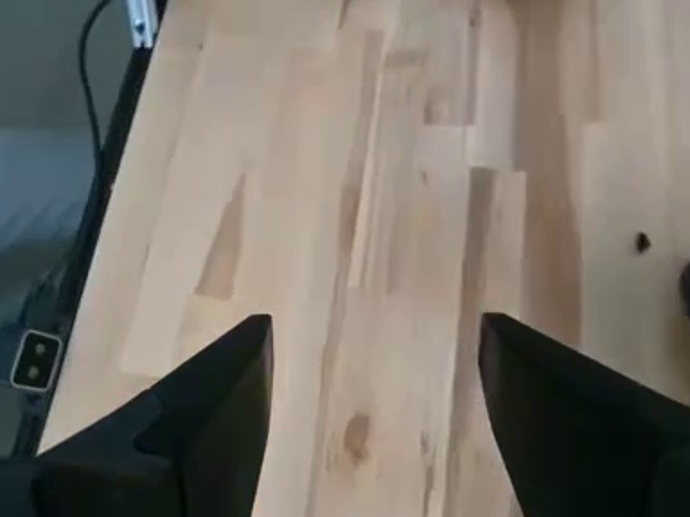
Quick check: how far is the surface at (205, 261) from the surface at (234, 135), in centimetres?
12 centimetres
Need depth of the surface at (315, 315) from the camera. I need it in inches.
18 inches
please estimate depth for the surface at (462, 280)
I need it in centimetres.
46 centimetres
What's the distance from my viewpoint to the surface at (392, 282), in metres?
0.46 metres
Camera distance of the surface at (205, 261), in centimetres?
49 centimetres
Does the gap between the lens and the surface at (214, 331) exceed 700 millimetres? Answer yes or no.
no
